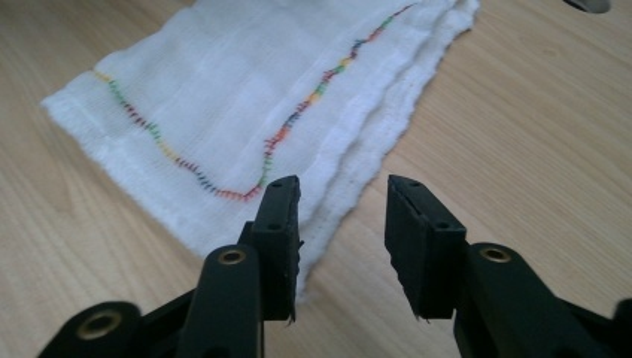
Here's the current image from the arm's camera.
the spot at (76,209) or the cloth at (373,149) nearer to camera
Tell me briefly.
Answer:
The spot at (76,209), by the look of it.
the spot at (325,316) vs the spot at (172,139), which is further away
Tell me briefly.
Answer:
The spot at (172,139) is deeper.
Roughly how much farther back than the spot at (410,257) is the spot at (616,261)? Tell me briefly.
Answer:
Estimated 82mm.
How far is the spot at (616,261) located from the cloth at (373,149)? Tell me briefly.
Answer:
Roughly 132mm.
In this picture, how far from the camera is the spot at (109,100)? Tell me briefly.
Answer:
Maybe 167mm.
